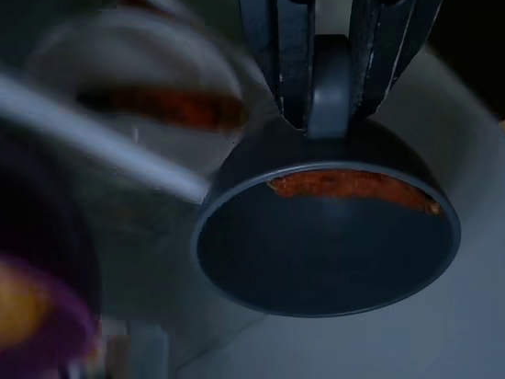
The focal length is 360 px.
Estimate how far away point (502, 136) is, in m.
0.252
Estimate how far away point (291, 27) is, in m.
0.072
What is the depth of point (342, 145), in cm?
10.8
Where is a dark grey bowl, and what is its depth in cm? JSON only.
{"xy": [308, 257], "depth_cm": 19.8}
